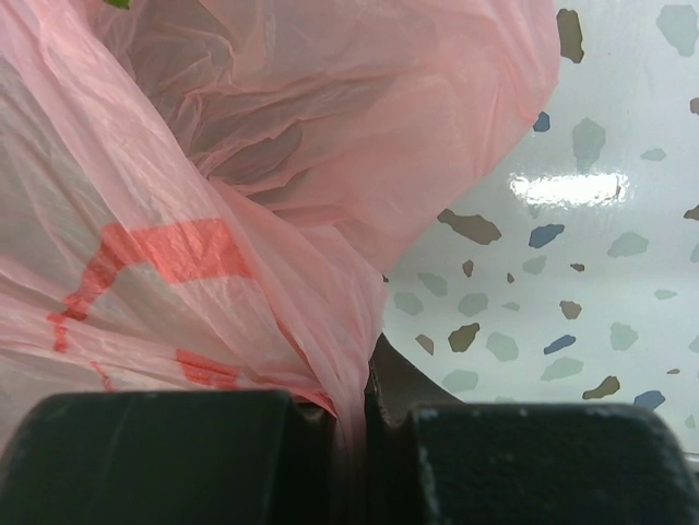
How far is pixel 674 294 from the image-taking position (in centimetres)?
18.9

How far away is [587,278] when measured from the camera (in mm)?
195

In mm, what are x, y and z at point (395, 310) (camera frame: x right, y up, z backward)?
(20, -21, -224)

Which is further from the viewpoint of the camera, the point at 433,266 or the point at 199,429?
the point at 433,266

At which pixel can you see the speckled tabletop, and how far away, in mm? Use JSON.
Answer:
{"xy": [569, 252], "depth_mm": 192}

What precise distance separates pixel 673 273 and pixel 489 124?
4.11 inches

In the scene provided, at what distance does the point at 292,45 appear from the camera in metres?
0.172

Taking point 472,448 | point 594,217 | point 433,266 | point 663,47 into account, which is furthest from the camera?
point 433,266

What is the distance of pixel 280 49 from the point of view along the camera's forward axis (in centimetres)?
17.3

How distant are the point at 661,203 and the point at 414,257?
4.17 inches

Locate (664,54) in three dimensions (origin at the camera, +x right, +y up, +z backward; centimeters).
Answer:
(11.2, 7.9, -15.5)

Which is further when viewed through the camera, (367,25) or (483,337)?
(483,337)

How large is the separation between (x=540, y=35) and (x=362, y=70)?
0.069 m

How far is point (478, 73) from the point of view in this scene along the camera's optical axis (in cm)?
16.8

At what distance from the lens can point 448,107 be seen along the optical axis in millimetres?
175

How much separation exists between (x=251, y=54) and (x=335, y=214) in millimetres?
74

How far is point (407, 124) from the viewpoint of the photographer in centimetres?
17.9

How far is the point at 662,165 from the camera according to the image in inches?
6.69

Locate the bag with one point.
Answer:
(197, 219)
